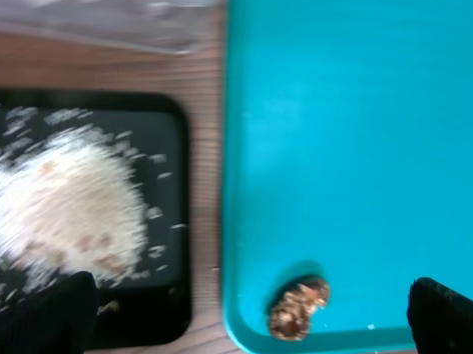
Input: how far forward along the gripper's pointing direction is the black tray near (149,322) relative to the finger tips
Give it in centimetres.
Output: I'd say 12.1 cm.
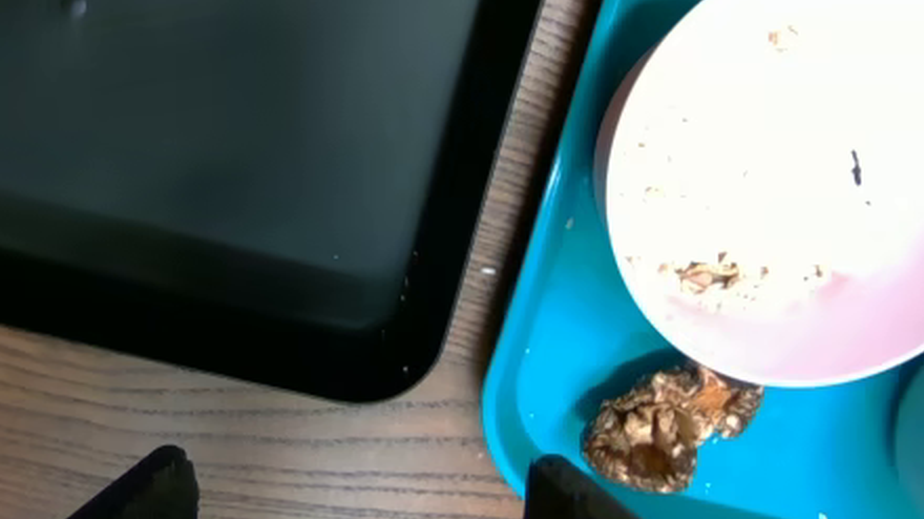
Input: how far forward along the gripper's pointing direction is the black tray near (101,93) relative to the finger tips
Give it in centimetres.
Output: I'd say 14.7 cm.
